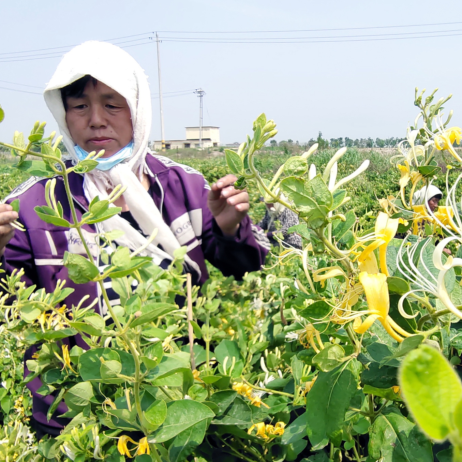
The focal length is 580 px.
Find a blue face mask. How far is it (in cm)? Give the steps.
Pixel: (111, 158)
Edges: (78, 158), (134, 150)
Size in the image = sqrt((134 - 78)^2 + (158 - 150)^2) = 57 px
Physical size ≈ 12.4 cm
Depth = focal length * physical size / size in the image = 580 * 12.4 / 57 = 126.2 cm
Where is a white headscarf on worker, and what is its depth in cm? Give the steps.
Pixel: (124, 158)
Edges: (84, 43), (157, 261)
Size in the image = sqrt((157 - 84)^2 + (261 - 43)^2) = 230 px
Physical size ≈ 53.0 cm
Depth = focal length * physical size / size in the image = 580 * 53.0 / 230 = 133.7 cm
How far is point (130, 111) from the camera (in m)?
1.423
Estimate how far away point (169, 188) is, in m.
1.458
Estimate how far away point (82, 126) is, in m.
1.356
